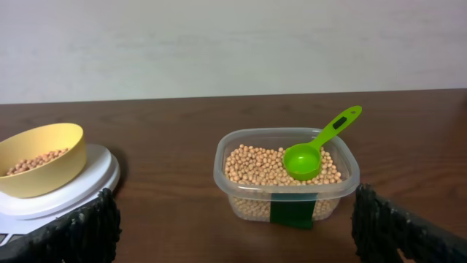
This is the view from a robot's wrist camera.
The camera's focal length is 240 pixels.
Relative to my gripper, is the scale located at (28,212) on the left or the right?
Answer: Left.
Need depth of the scoop located at (302,156) from the camera. A rough figure will do.
Answer: 29cm.
The yellow bowl located at (52,137) within 20cm of the fingers' ends?
Answer: No.
how much further does the gripper need to advance to be level with the scale located at (28,212)
A rough figure will do.
Answer: 14cm.
